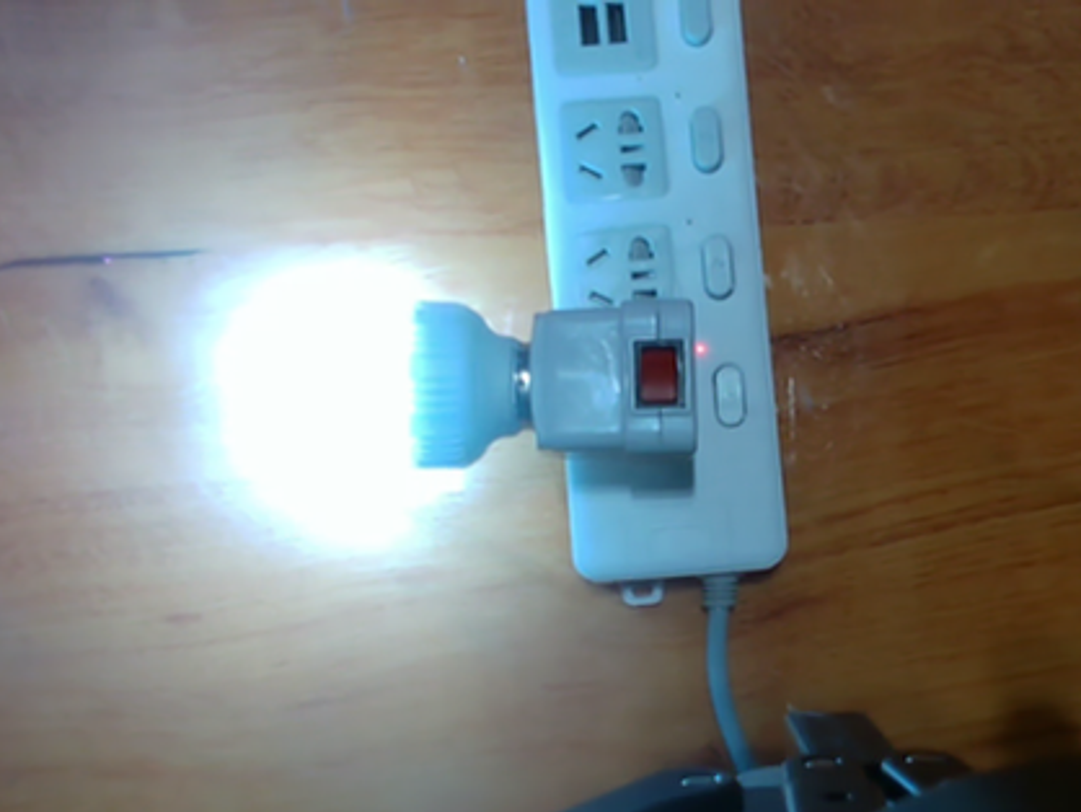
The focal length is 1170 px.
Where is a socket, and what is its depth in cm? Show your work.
Location: (609, 128)
Edges: (564, 152), (662, 147)
Apparent size = √((662 − 564)² + (152 − 147)²) = 98 px
Real size ≈ 3.2 cm
Distance from the camera = focal length × real size / apparent size = 1170 × 3.2 / 98 = 38.2 cm
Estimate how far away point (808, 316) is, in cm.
41.1
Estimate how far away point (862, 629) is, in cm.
40.5
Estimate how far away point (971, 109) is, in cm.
41.5
